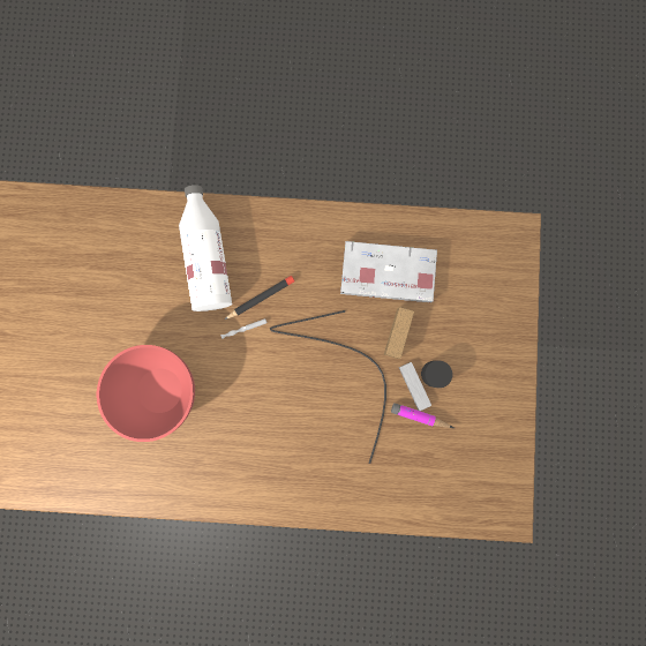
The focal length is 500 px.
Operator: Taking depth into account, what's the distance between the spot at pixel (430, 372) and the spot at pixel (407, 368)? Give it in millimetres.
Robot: 42 mm
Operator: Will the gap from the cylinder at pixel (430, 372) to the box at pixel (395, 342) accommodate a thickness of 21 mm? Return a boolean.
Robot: True
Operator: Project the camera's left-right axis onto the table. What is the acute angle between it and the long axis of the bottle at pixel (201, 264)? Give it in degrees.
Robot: 80 degrees
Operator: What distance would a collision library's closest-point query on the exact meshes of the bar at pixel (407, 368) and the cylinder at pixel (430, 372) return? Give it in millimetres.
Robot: 6 mm
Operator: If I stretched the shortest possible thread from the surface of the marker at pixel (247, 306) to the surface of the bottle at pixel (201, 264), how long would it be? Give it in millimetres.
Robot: 10 mm
